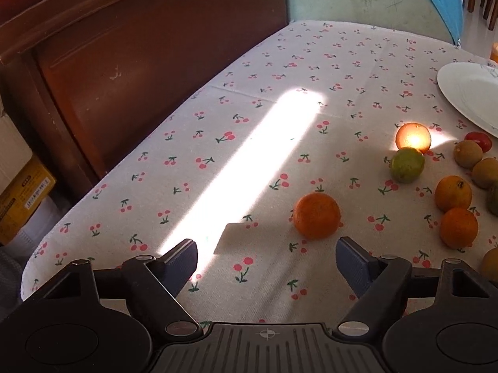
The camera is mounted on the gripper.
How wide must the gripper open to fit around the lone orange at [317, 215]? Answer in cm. around 3.2 centimeters
